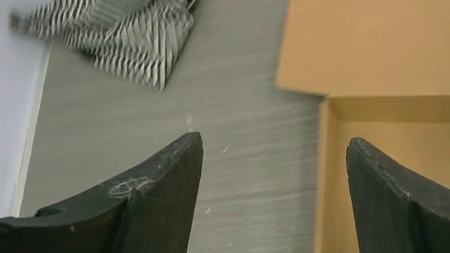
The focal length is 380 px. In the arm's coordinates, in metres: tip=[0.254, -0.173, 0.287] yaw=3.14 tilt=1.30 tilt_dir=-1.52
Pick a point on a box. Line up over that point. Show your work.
Box: pixel (439, 52)
Where the gripper would land: (324, 212)
Offset right in the image ≈ 0.130 m
Offset up in the image ≈ 0.155 m
Image right, in the arm's axes = (cos(yaw), sin(yaw)) = (cos(3.14), sin(3.14)) = (-1.000, 0.002)
Image up, in the arm's axes = (-sin(yaw), cos(yaw)) = (-0.002, -1.000)
Move = offset right * image right + offset up * image up = 0.130 * (-1.000, 0.002) + 0.155 * (-0.002, -1.000) = (-0.130, -0.155) m
Goal = tip + move = (0.254, -0.173) + (-0.130, -0.155) = (0.124, -0.328) m
Distance to move = sqrt((-0.130)^2 + (-0.155)^2) = 0.202 m
Lined up before moving (within 0.02 m)? 0.202 >= 0.02, so no
